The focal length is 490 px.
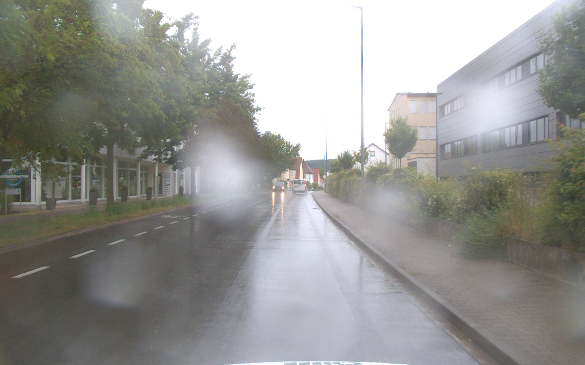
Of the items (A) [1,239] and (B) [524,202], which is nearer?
(B) [524,202]

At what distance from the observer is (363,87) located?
25.5m

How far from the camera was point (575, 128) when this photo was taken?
6029mm

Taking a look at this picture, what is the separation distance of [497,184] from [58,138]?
10.9 metres

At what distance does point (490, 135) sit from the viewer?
40.2m

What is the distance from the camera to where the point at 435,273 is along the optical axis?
7.83 m

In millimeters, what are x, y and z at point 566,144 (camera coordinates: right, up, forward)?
(3653, 459, 6679)

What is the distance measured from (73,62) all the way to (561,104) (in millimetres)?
10565

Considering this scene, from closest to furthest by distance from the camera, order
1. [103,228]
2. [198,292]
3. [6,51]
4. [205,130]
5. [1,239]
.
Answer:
[198,292] → [6,51] → [1,239] → [103,228] → [205,130]

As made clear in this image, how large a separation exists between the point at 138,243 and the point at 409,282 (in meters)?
7.07

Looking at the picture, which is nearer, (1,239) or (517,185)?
(517,185)

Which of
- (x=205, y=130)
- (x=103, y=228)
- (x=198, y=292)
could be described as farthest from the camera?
(x=205, y=130)

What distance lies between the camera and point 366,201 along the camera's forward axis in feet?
81.4

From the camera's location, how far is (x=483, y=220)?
988 centimetres

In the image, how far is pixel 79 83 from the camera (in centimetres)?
1385

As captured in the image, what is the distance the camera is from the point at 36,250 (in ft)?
34.7

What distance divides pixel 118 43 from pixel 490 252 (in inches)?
319

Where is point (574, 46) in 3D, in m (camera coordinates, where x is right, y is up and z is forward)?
(6.19, 2.83, 10.99)

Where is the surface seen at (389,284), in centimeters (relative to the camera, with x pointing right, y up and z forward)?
(141, -153, 752)

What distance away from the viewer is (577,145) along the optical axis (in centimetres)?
650

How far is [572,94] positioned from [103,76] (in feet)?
36.6

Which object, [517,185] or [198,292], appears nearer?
[198,292]

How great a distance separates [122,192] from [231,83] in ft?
35.2
